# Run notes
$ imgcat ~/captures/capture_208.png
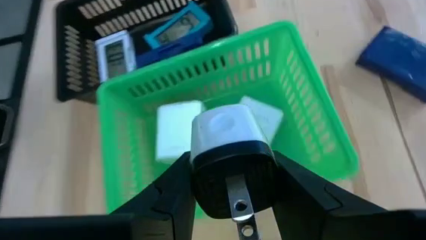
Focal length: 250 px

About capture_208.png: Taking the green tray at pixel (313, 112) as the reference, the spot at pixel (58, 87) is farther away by 0.035 metres.
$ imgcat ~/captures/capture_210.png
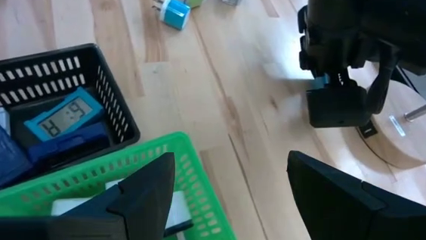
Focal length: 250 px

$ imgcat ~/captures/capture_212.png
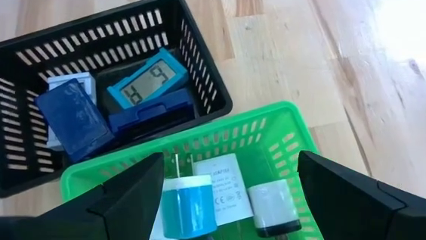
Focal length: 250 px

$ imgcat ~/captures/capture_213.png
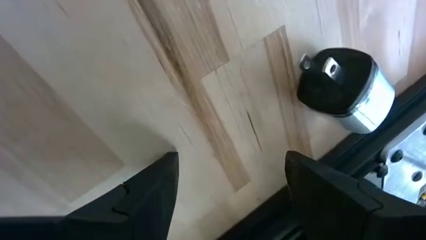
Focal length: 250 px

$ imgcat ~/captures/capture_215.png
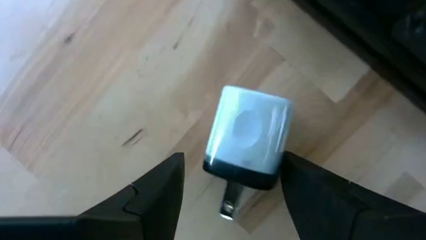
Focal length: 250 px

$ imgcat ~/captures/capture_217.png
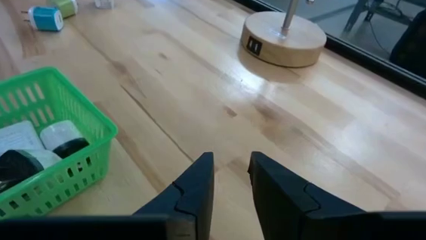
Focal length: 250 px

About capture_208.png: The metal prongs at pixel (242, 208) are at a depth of 0.078 metres.
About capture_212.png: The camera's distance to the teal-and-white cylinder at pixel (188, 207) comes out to 0.144 metres.
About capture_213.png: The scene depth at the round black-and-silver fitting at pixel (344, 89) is 0.101 metres.
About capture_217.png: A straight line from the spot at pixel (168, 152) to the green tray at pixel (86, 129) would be 0.077 metres long.
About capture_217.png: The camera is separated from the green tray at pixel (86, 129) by 0.214 metres.
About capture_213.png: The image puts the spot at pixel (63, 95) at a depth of 0.077 metres.
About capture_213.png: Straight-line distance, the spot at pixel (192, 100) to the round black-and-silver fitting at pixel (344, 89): 0.062 metres.
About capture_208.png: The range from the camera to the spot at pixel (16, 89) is 0.283 metres.
